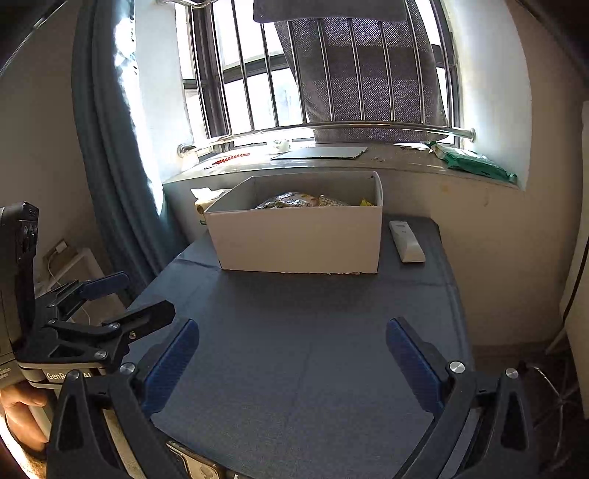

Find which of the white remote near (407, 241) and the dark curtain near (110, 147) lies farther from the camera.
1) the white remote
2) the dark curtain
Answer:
2)
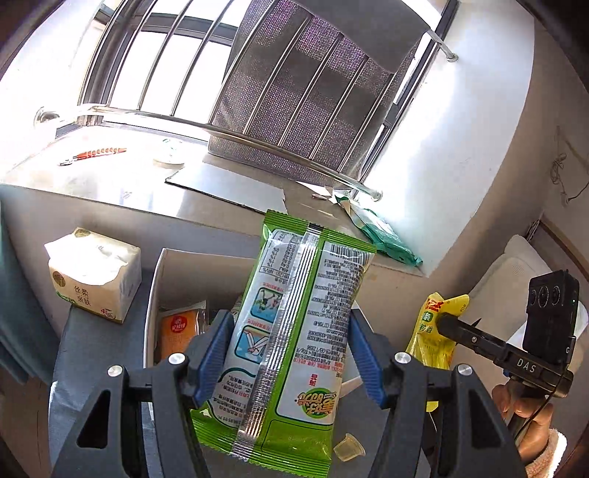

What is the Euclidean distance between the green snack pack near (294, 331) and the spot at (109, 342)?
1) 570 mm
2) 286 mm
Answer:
2)
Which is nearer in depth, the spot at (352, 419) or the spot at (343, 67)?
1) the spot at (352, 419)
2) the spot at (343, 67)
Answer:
1)
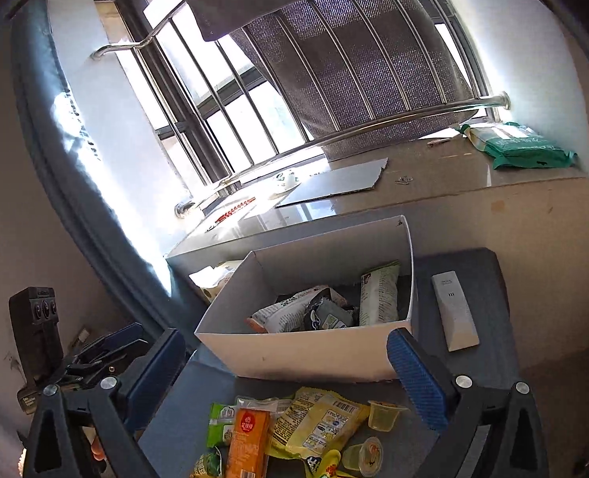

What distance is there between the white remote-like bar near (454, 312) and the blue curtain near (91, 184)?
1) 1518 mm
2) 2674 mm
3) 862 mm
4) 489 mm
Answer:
3)
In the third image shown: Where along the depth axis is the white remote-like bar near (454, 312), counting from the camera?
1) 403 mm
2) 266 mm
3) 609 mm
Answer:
2)
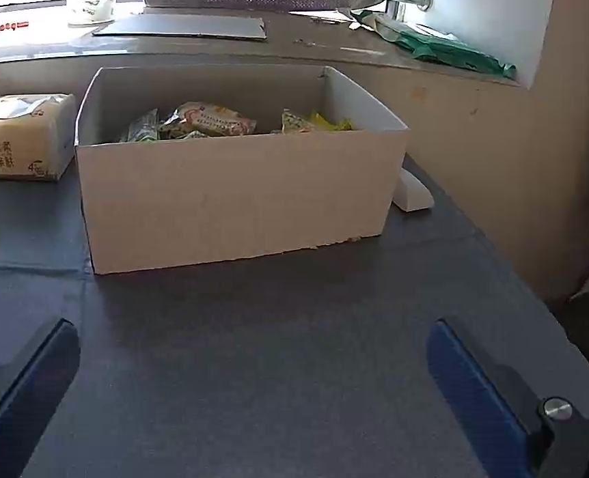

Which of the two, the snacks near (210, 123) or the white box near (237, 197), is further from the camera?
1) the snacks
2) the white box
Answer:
1)
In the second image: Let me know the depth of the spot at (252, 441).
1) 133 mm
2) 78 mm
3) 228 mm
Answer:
2)
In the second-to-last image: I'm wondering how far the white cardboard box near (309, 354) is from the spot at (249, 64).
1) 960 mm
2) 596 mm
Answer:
1)
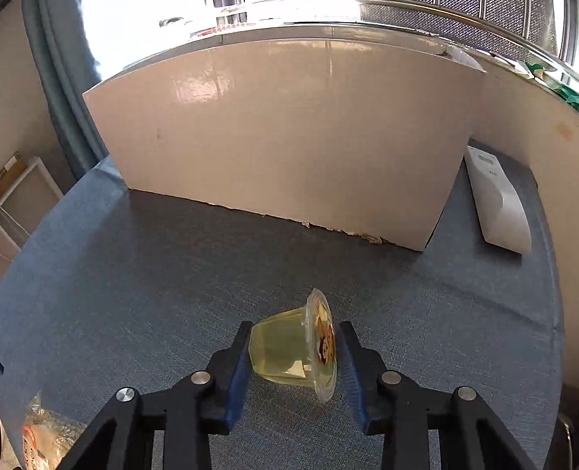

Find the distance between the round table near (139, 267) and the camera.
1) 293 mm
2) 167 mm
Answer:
2)
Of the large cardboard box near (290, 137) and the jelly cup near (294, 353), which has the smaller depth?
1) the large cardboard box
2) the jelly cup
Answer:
2)
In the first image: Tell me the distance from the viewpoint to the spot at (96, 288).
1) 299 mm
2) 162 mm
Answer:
2)
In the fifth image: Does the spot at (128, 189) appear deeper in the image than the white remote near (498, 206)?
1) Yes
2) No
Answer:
1)
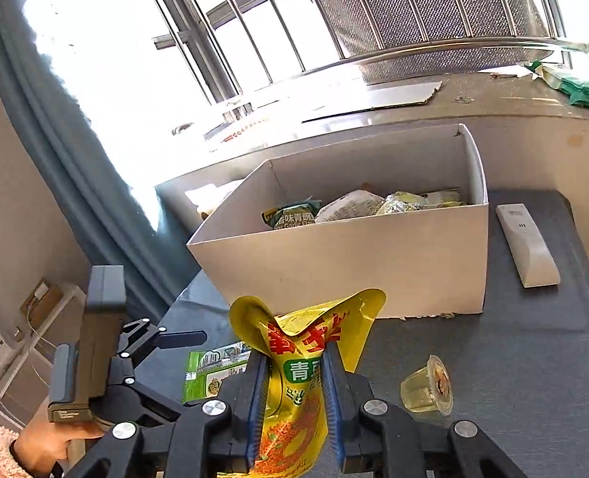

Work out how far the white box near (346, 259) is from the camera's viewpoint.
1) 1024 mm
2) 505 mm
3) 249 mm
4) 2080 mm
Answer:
3)
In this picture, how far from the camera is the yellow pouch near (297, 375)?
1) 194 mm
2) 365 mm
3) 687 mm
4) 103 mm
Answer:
4)
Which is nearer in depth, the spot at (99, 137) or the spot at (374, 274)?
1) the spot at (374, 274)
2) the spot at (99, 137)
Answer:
1)
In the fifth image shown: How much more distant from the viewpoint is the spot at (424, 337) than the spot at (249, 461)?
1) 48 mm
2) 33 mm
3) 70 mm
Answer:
2)
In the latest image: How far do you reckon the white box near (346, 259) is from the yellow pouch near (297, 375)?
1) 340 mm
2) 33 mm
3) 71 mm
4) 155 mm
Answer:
4)
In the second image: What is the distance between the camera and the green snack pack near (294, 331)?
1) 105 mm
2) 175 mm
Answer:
1)
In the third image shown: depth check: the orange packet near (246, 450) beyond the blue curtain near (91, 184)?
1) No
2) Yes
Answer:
1)
